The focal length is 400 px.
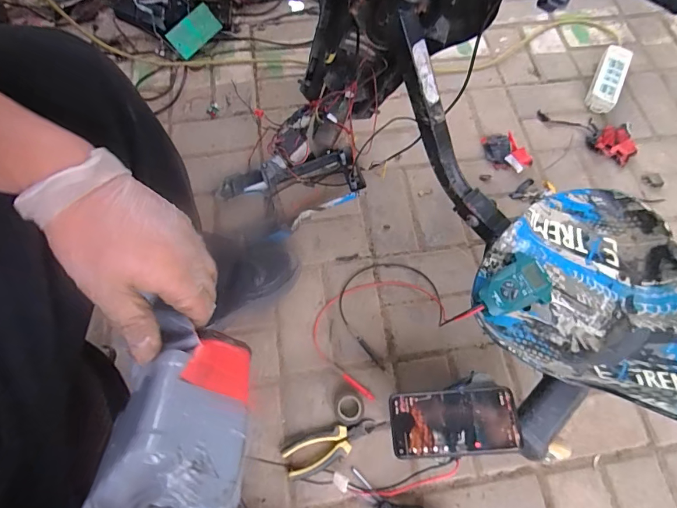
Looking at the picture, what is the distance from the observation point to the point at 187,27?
0.938 meters

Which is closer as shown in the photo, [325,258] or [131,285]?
[131,285]

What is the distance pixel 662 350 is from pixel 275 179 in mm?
699

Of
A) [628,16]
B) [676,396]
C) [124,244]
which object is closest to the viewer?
[124,244]

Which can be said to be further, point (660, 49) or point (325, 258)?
point (660, 49)

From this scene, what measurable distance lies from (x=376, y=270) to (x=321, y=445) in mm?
319

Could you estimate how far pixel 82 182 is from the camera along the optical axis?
21.4 centimetres

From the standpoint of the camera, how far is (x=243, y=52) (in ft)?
3.186

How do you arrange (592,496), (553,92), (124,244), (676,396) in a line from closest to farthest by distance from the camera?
(124,244), (676,396), (592,496), (553,92)

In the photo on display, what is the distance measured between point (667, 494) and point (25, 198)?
897mm

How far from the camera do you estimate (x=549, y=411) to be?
0.545 metres

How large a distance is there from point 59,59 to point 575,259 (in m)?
0.663

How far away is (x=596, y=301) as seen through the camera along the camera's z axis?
1.922 ft

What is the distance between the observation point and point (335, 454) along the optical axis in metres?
0.632

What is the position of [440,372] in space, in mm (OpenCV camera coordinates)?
(177, 207, 692)

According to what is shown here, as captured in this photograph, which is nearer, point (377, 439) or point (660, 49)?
point (377, 439)

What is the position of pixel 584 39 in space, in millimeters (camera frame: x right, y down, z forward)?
(628, -548, 1012)

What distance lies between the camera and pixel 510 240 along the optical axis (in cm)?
58.2

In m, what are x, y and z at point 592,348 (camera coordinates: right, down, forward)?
(0.363, 0.135, 0.568)

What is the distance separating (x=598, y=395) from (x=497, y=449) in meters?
0.303

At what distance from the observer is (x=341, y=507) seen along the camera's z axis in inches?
24.21

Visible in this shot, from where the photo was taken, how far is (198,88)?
0.925 metres

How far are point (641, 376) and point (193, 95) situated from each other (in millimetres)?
991
